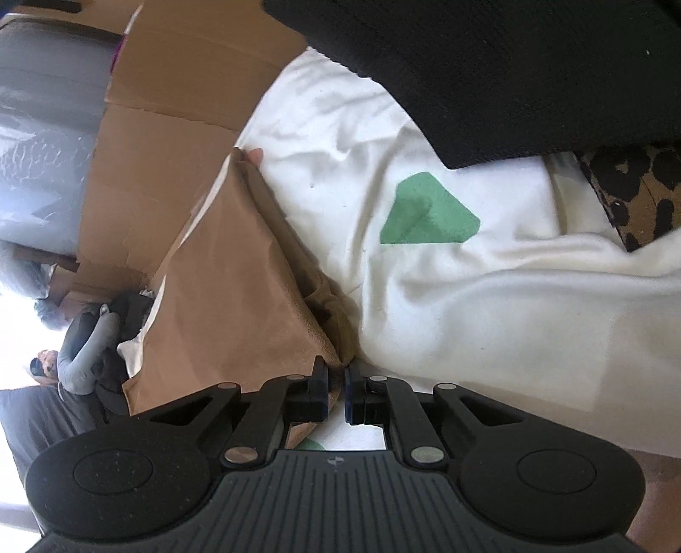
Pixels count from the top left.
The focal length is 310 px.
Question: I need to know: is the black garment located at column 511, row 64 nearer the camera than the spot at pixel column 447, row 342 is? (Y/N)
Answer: Y.

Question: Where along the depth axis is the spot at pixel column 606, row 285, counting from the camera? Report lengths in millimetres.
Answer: 80

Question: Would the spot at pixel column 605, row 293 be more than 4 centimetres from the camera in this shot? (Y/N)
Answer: Y.

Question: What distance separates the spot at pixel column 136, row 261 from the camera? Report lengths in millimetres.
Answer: 688

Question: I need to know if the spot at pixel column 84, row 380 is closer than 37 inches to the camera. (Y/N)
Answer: Y.

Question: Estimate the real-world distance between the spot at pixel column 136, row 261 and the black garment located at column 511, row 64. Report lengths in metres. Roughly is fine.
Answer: 0.84

